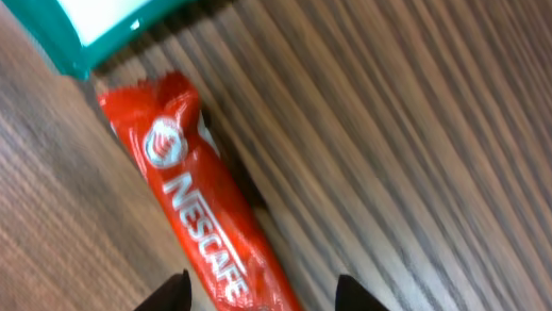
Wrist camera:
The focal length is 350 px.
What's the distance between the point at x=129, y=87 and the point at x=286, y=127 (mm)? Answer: approximately 52 millimetres
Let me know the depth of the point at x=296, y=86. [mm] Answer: approximately 112 millimetres
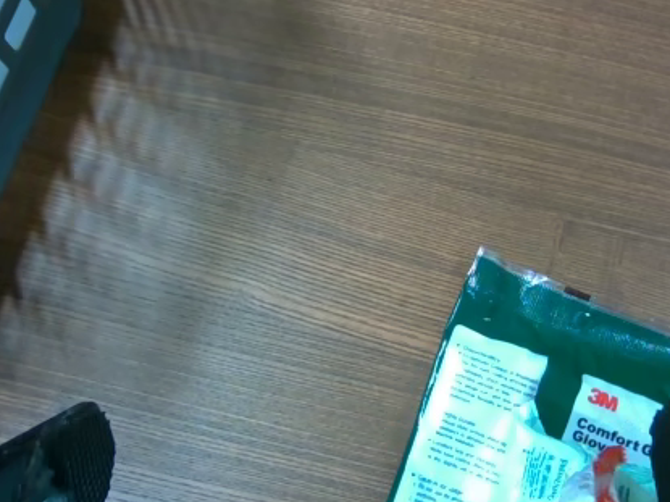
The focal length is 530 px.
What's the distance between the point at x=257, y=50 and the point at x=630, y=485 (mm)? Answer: approximately 322 millimetres
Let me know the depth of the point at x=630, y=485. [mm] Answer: approximately 245 millimetres
